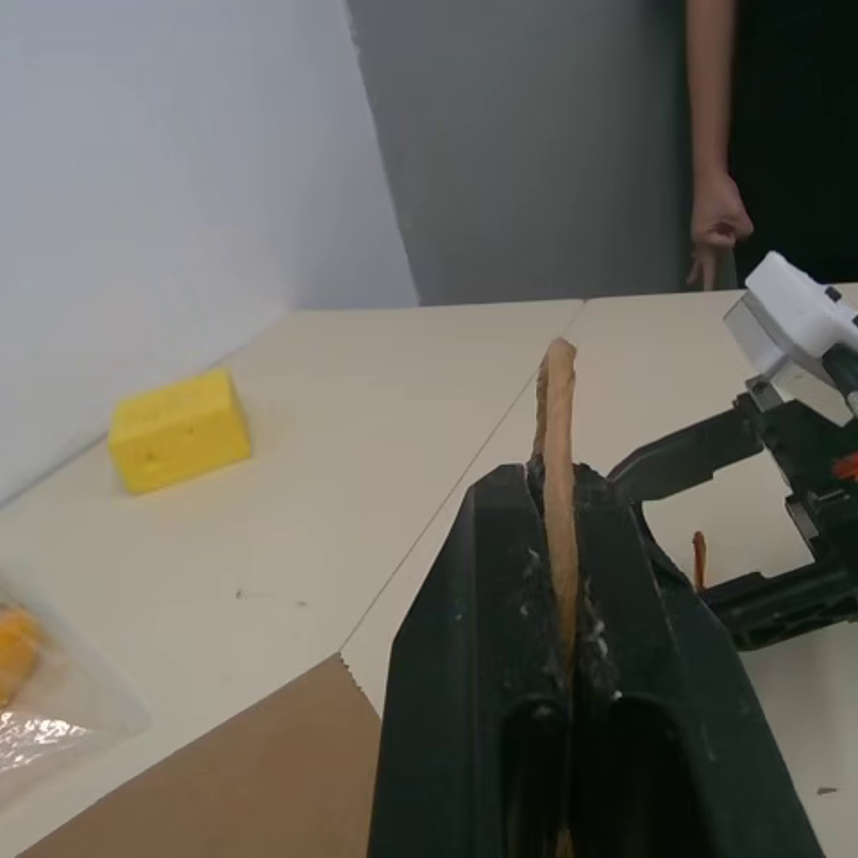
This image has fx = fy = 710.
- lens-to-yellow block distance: 21.4 in
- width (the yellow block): 4.0 in
